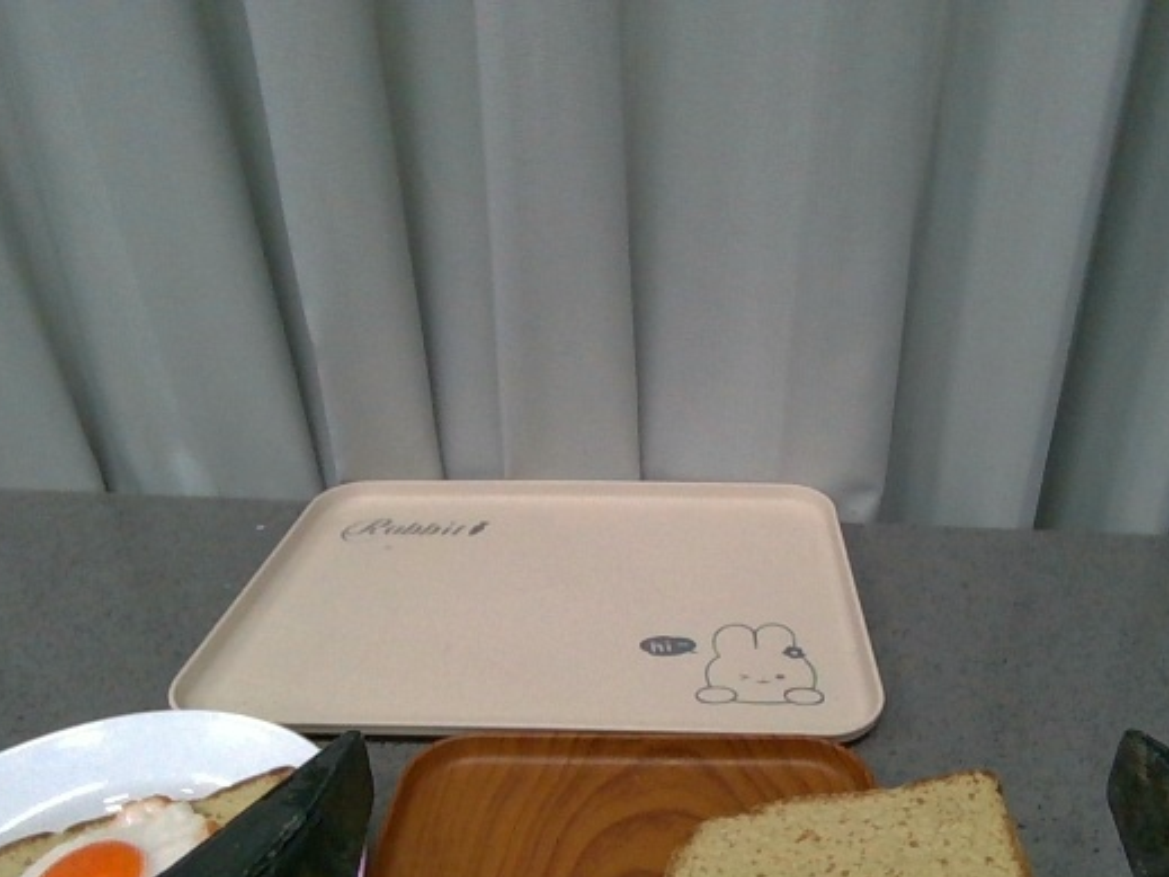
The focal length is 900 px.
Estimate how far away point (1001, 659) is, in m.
0.510
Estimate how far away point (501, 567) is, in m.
0.592
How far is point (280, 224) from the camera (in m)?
0.587
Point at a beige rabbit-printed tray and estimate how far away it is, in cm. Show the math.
Position in the image: (420, 607)
Edges: (233, 605), (862, 611)
Size in pixels = sqrt((862 - 233)**2 + (611 - 605)**2) = 629 px
True size ~ 37.8 cm
Distance = focal length * true size / size in pixels = 900 * 37.8 / 629 = 54.1 cm
